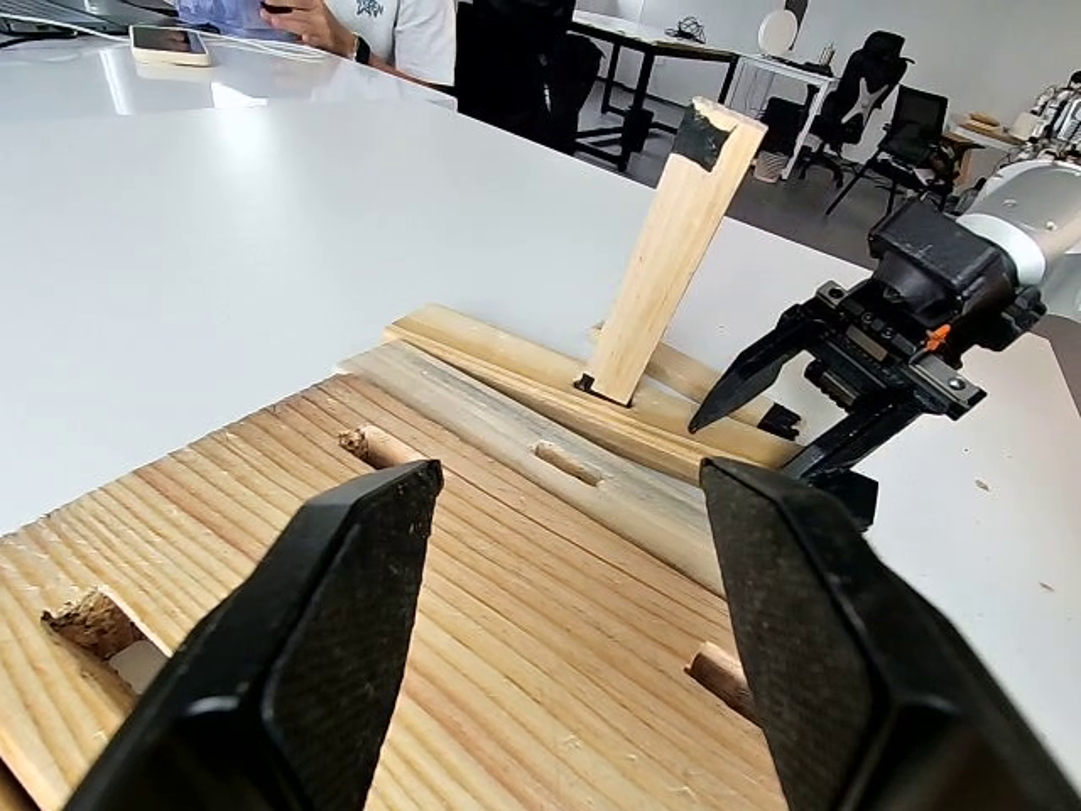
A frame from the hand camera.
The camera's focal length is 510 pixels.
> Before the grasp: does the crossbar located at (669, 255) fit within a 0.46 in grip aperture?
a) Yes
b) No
b) No
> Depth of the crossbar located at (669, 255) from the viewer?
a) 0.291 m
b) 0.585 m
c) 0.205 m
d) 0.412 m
c) 0.205 m
